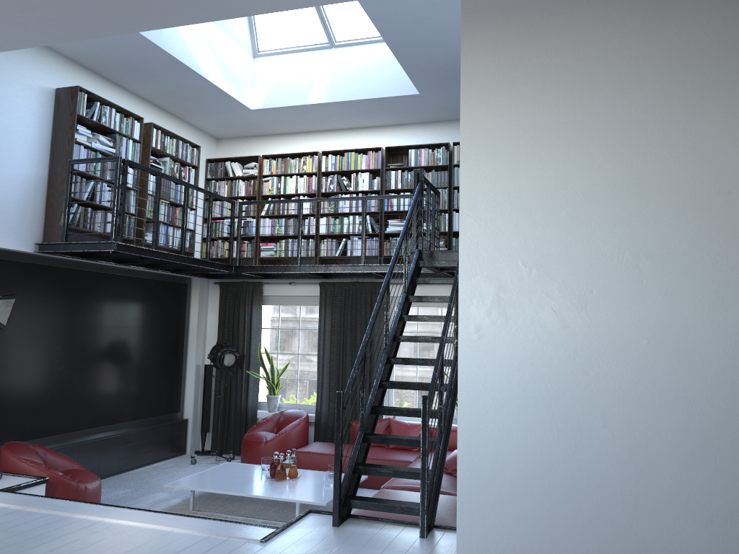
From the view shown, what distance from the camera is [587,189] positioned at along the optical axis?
11.0ft

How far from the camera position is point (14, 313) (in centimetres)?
623

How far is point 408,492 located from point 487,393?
99.9 inches

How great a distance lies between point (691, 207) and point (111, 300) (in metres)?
6.40

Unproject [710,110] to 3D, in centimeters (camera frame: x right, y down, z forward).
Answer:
(171, -71, 321)

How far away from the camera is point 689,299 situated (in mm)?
3135

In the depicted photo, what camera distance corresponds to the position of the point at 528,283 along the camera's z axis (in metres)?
3.38

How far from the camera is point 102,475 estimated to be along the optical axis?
7.24m

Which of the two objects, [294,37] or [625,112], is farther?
[294,37]

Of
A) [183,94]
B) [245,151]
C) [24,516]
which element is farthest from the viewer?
[245,151]

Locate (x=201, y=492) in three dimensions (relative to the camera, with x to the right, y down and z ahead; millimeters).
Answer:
(-1778, 2555, 6776)

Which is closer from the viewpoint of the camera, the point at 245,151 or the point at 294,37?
the point at 294,37

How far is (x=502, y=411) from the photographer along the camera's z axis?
3.34 m

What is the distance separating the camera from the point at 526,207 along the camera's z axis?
135 inches

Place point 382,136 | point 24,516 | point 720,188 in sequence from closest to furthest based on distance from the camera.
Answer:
1. point 720,188
2. point 24,516
3. point 382,136

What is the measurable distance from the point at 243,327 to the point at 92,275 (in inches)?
90.7

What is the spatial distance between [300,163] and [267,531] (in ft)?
18.8

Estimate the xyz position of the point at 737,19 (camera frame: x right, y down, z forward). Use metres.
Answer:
(1.86, -1.17, 3.23)

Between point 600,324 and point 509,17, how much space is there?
5.80 ft

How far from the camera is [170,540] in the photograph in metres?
3.66

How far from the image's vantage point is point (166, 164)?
792 centimetres

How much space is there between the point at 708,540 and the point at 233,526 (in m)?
2.60

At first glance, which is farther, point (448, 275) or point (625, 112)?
point (448, 275)
